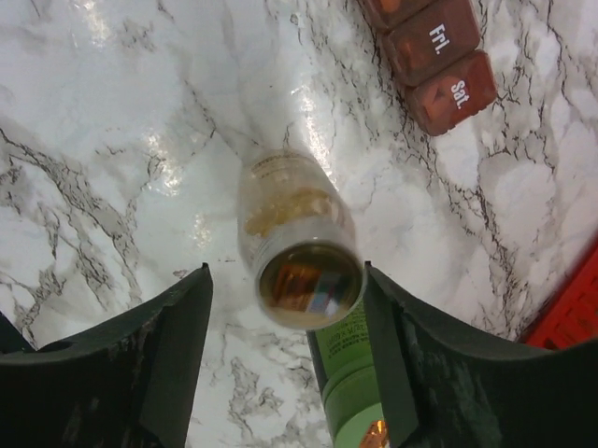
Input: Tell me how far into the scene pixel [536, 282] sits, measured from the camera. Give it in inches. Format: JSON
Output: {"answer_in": 10.8}
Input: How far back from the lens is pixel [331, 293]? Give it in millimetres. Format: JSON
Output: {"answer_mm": 127}
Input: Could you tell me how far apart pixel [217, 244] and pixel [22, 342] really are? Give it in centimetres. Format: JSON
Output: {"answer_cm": 14.3}
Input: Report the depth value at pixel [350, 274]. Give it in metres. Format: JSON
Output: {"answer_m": 0.127}
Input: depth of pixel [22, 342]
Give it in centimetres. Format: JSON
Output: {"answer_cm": 23.2}
